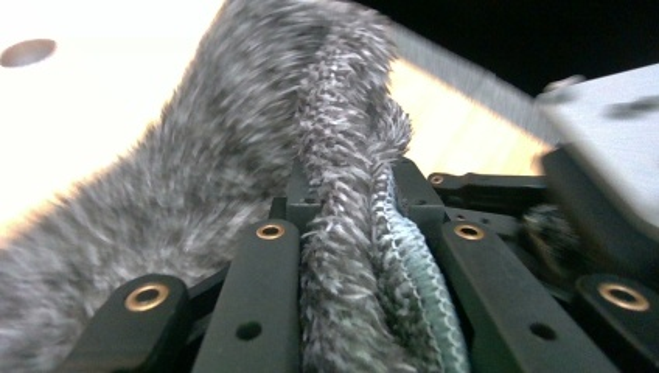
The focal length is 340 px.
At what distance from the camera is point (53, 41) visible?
29.8 centimetres

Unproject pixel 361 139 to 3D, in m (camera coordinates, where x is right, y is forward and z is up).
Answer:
(0.009, 0.101, 0.014)

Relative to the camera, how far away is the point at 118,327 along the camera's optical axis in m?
0.053

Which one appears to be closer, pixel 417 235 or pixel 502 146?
pixel 417 235

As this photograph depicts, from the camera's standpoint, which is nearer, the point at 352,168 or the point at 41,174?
the point at 352,168

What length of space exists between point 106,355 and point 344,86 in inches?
3.65

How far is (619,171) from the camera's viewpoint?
85 millimetres

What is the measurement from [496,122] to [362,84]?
26.7cm

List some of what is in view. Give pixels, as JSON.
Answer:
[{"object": "fluffy grey cloth", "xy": [233, 140]}]

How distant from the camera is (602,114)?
0.091m

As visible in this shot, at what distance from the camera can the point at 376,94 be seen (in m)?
0.117

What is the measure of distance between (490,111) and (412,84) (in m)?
0.083

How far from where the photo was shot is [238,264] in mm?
67

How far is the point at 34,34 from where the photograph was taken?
0.299 metres

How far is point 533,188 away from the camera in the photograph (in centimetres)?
14.1

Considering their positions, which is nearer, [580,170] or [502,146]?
[580,170]

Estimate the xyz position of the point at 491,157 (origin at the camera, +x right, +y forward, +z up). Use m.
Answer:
(0.146, 0.303, 0.026)

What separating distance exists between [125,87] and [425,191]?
0.944ft
